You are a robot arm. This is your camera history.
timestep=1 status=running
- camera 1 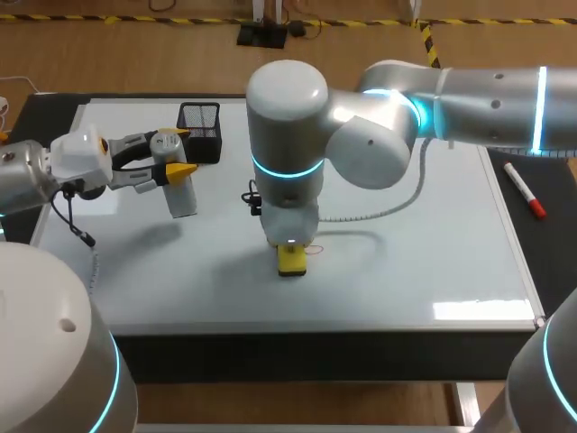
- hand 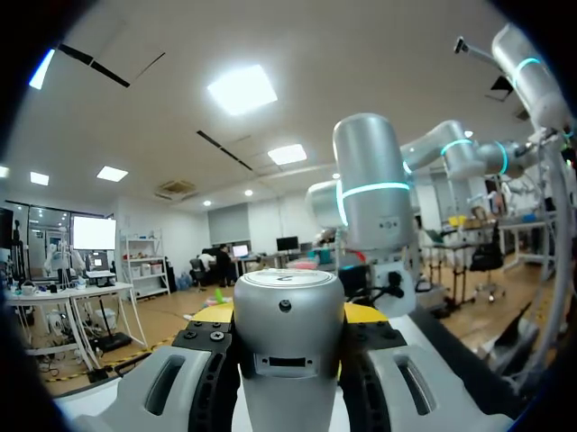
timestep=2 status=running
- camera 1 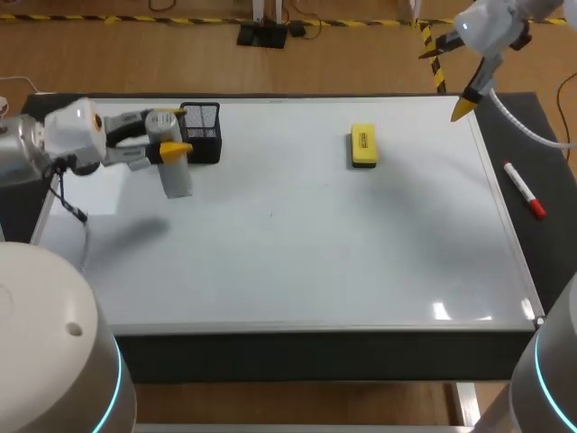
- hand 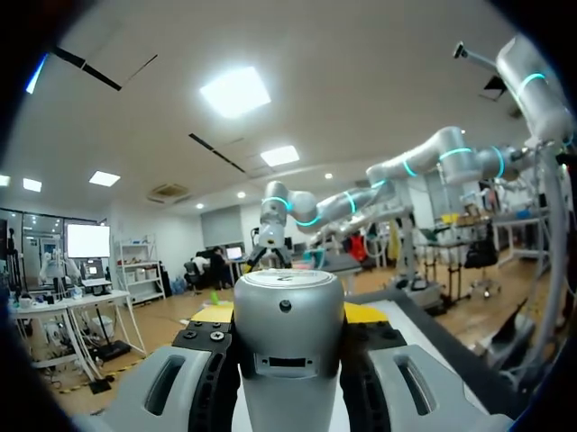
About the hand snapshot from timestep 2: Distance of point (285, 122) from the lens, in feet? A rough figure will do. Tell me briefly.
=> The camera is 8ft from point (285, 122).
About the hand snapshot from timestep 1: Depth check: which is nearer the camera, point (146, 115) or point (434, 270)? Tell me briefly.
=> Pretty sure it's point (146, 115).
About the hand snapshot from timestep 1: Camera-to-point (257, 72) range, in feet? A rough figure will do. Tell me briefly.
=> It's about 5ft away.
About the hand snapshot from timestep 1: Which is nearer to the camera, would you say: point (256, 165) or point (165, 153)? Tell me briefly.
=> That's point (165, 153).
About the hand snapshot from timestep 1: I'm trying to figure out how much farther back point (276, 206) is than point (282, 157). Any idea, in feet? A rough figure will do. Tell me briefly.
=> 6ft behind.
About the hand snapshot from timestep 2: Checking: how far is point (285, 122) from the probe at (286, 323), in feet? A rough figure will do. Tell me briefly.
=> Looks like 9ft.
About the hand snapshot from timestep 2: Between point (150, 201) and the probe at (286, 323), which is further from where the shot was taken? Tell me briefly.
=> Point (150, 201) lies farther out.
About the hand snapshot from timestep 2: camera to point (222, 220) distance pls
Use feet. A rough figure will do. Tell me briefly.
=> 18ft.
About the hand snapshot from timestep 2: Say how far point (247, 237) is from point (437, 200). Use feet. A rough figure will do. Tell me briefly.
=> About 17ft.
